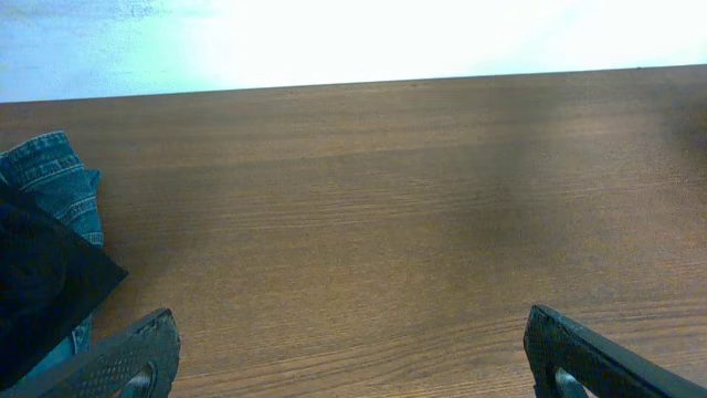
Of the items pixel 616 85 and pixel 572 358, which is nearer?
pixel 572 358

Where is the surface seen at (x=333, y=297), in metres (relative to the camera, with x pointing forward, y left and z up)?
(0.361, 0.022, -0.098)

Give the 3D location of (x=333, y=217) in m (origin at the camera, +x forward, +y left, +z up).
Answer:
(0.416, 0.025, -0.020)

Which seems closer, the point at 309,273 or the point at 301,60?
the point at 309,273

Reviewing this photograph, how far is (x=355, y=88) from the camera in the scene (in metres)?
0.548

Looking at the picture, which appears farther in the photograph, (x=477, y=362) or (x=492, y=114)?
(x=492, y=114)

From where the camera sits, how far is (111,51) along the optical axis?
467mm

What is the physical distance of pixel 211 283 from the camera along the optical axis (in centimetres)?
36.3

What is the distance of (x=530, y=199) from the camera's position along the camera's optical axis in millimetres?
444

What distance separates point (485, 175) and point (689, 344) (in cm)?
26.2

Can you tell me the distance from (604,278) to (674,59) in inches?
19.08

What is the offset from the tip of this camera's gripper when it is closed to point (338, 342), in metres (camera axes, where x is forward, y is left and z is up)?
(0.241, 0.014, -0.100)

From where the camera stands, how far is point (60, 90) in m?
0.501

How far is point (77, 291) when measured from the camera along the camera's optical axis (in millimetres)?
288

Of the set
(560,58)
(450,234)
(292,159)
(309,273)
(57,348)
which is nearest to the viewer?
(57,348)

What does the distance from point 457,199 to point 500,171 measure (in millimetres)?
79

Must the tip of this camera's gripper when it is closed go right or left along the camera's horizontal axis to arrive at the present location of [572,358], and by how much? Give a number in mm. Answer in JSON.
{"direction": "right", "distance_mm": 47}

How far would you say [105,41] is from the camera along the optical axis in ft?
1.495

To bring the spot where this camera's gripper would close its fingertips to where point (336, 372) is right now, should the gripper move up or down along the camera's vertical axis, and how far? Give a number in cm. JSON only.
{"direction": "down", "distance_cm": 12.1}

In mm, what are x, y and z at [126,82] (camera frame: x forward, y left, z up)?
(505, 324, 167)

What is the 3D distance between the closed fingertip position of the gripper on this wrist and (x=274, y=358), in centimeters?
26.5

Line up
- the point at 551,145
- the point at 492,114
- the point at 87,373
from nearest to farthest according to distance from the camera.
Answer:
1. the point at 87,373
2. the point at 551,145
3. the point at 492,114

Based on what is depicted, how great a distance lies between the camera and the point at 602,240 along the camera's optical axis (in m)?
0.414

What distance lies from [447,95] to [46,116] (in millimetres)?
572

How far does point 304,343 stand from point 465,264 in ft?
0.614

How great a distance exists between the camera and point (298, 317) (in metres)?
0.347

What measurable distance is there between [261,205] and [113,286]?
166 millimetres
